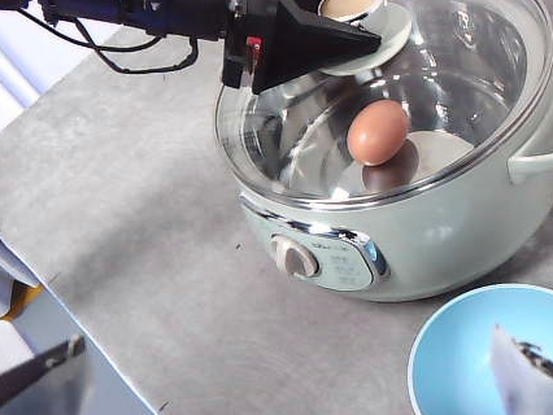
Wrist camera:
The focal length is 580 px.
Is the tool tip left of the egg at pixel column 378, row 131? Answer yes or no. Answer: Yes.
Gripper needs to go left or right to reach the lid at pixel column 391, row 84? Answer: right
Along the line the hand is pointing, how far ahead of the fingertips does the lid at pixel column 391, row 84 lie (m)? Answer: 0.392
